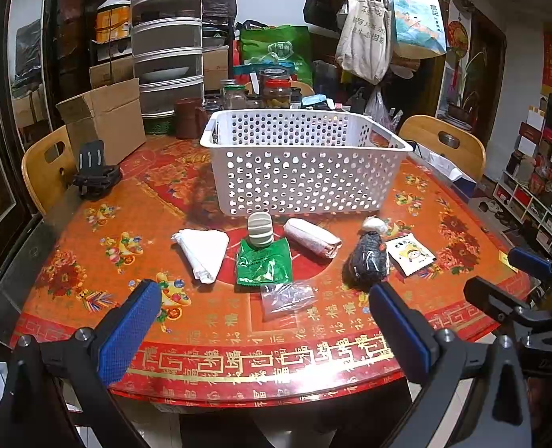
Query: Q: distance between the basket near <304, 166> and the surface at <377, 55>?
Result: 87.9 cm
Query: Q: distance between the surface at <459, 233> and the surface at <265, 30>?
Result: 126.7 cm
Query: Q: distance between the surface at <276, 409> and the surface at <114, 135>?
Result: 62.2 cm
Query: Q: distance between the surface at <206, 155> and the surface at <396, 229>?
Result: 44.4 cm
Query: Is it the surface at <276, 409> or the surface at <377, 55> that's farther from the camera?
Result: The surface at <377, 55>
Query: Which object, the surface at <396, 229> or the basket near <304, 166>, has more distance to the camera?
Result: The surface at <396, 229>
